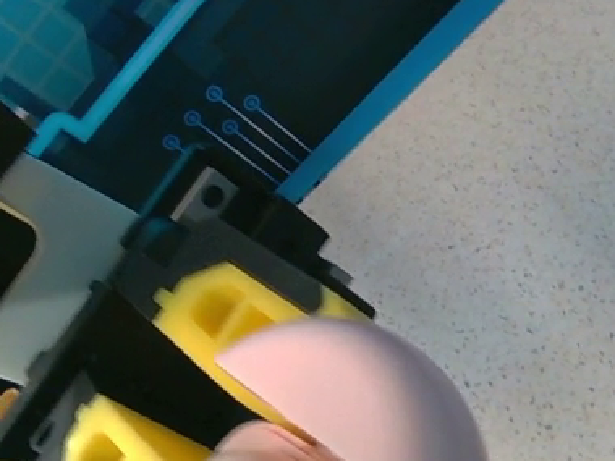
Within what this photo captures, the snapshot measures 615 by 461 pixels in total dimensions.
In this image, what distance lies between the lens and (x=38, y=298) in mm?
153

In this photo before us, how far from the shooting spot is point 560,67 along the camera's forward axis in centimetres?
53.0

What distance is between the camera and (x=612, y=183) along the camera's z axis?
438 mm

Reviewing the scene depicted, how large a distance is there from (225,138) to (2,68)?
0.771 feet

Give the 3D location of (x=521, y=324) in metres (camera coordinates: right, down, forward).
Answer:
(0.148, 0.065, 0.432)

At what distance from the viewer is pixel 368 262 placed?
0.576m

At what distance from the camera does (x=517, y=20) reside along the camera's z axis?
1.982ft

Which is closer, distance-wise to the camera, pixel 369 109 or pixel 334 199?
pixel 334 199

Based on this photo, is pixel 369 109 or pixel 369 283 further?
pixel 369 109

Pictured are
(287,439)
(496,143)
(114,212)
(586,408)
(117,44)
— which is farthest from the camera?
(117,44)

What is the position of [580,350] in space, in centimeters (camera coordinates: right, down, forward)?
(17.2, 7.6, 39.2)

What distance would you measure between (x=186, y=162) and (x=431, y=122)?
0.485 metres

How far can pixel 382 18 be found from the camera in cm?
70.0

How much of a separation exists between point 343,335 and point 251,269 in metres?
0.045

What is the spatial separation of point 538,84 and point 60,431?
50.6 centimetres

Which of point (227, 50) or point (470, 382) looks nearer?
point (470, 382)

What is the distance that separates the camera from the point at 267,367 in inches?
3.25

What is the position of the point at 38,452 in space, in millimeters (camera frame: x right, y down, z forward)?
(-58, 48, 135)

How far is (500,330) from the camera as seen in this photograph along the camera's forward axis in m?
0.440

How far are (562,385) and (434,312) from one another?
0.402ft

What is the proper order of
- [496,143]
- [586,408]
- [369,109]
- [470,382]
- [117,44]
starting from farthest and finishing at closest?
[369,109] > [117,44] > [496,143] > [470,382] > [586,408]

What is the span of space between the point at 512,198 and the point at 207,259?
40.9 centimetres

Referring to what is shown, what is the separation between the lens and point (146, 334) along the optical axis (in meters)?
0.151
